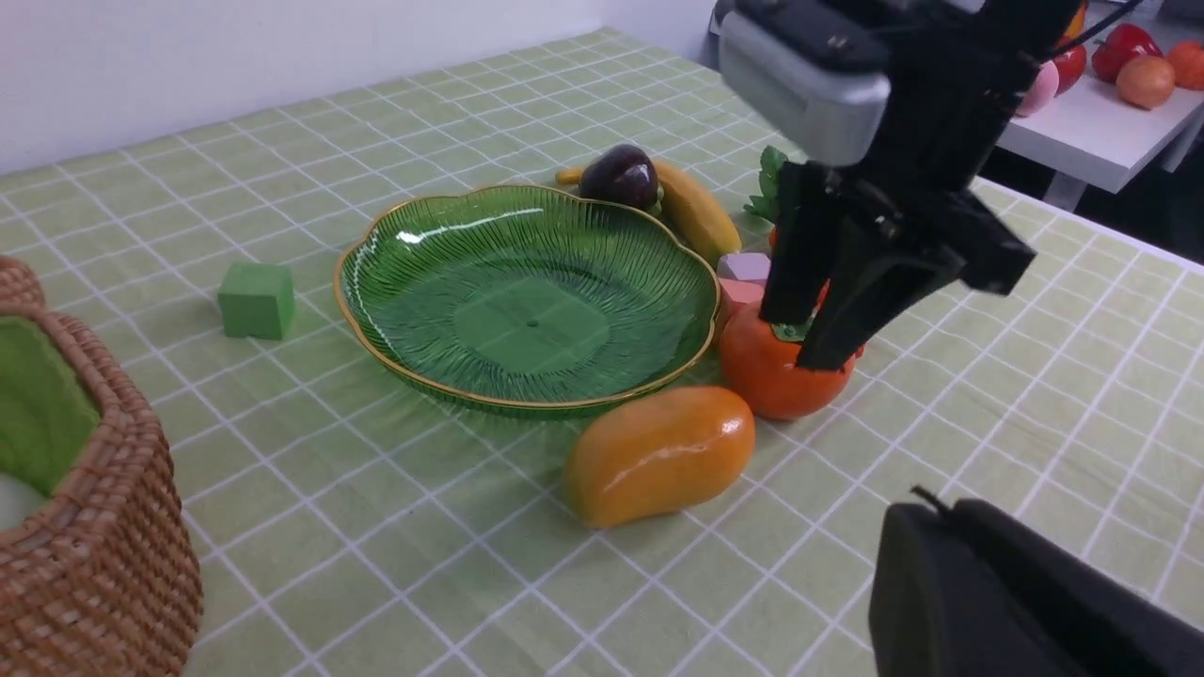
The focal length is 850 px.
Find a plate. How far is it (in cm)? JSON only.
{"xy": [529, 297], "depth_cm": 62.6}
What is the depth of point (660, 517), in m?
0.470
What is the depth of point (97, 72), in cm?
66.7
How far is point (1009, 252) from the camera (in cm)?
31.2
